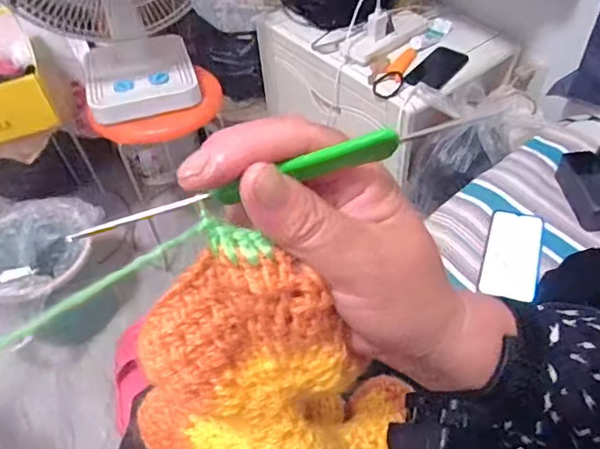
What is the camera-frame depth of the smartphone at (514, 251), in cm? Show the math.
Edge pixels: (521, 215), (504, 297)
Actual size parallel to the image plane ≈ 12.2 cm
Apparent size = sqrt((521 - 504)^2 + (297 - 215)^2) = 84 px
Focal length ≈ 520 px
Distance = focal length * actual size / apparent size = 520 * 12.2 / 84 = 75.5 cm
